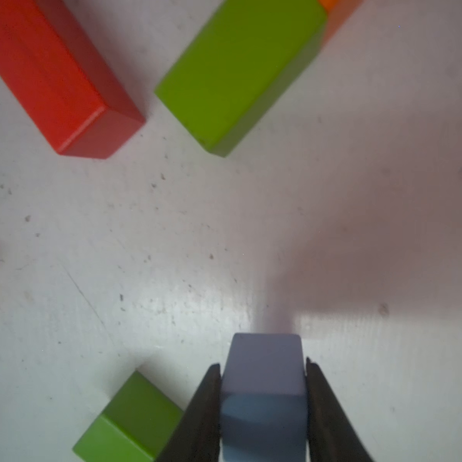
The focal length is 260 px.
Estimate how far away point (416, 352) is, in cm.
13.9
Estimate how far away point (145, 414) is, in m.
0.135
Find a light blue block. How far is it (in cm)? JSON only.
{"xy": [262, 392], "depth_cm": 7.9}
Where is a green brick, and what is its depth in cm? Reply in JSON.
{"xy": [257, 42], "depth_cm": 9.7}
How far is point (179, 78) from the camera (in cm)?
10.1
